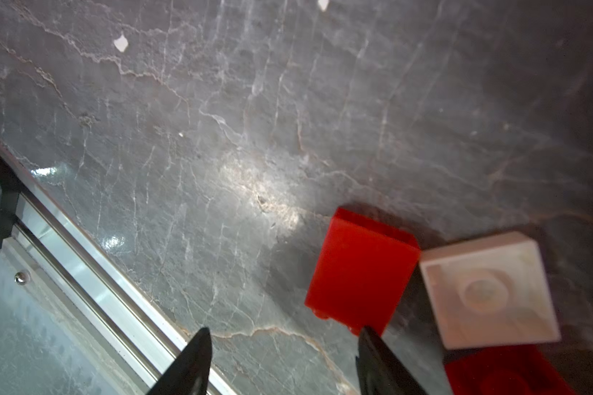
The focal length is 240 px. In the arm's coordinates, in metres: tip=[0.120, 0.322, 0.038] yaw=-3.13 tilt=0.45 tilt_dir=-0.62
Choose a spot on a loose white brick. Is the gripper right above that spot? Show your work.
Loose white brick: at (487, 290)
Spot straight below the gripper: (299, 303)
Gap right in the image ~ 0.067 m
Gap up in the image ~ 0.026 m
Image right, in the arm's axes = (cos(yaw), sin(yaw)) = (cos(-3.13), sin(-3.13)) = (-1.000, -0.012)
Image up, in the arm's axes = (-sin(yaw), cos(yaw)) = (0.012, -1.000)
Move = gap right * image right + gap up * image up = 0.067 * (-1.000, -0.012) + 0.026 * (0.012, -1.000) = (-0.067, -0.027) m
Goal = tip + move = (0.120, 0.322) + (-0.067, -0.027) = (0.053, 0.295) m
Distance to move = sqrt((-0.067)**2 + (-0.027)**2) = 0.072 m
Lined up (within 0.02 m)? 0.072 >= 0.02, so no
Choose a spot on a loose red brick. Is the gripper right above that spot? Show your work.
Loose red brick: at (358, 271)
Spot straight below the gripper: (299, 303)
Gap right in the image ~ 0.026 m
Gap up in the image ~ 0.028 m
Image right, in the arm's axes = (cos(yaw), sin(yaw)) = (cos(-3.13), sin(-3.13)) = (-1.000, -0.012)
Image up, in the arm's axes = (-sin(yaw), cos(yaw)) = (0.012, -1.000)
Move = gap right * image right + gap up * image up = 0.026 * (-1.000, -0.012) + 0.028 * (0.012, -1.000) = (-0.026, -0.028) m
Goal = tip + move = (0.120, 0.322) + (-0.026, -0.028) = (0.094, 0.294) m
Distance to move = sqrt((-0.026)**2 + (-0.028)**2) = 0.038 m
Lined up (within 0.02 m)? 0.038 >= 0.02, so no
